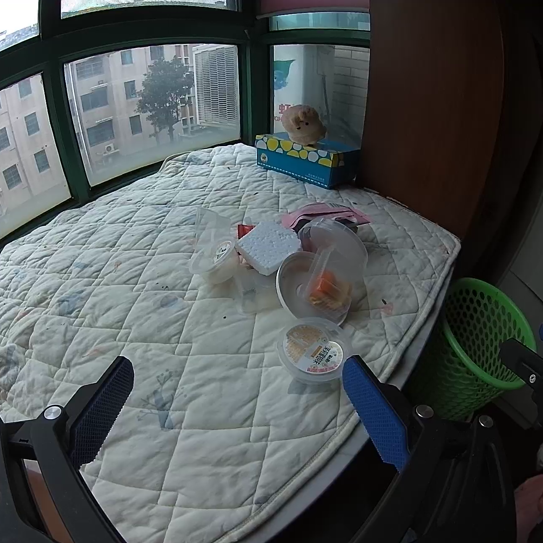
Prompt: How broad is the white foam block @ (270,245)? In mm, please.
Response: 69 mm.

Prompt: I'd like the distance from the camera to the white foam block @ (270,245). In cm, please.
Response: 30.2 cm.

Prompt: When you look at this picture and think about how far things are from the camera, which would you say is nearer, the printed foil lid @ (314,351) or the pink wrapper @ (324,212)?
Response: The printed foil lid.

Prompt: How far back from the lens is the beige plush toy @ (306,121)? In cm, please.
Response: 43.9 cm.

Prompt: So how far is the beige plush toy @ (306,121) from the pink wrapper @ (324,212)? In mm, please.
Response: 252 mm.

